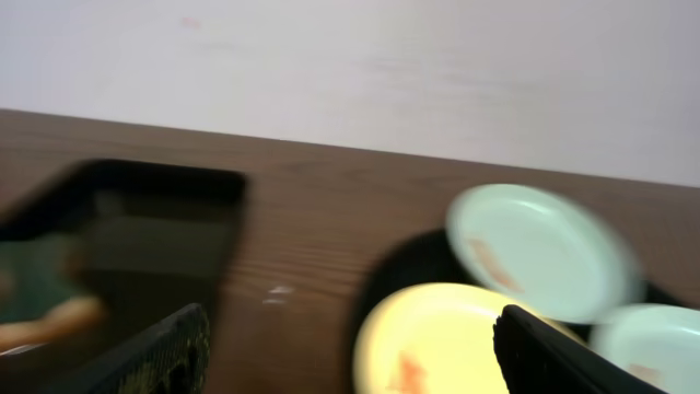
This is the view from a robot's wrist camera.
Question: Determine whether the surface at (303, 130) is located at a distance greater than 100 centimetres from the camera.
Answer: No.

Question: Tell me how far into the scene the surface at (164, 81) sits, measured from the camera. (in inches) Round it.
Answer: Depth: 21 inches.

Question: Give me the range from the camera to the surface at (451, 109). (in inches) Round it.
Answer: Close to 23 inches.

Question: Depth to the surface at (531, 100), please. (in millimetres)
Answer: Around 591 millimetres.

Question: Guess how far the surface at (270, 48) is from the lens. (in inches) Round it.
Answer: 21 inches, roughly.

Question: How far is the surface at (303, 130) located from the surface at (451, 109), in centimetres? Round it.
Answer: I get 25 centimetres.

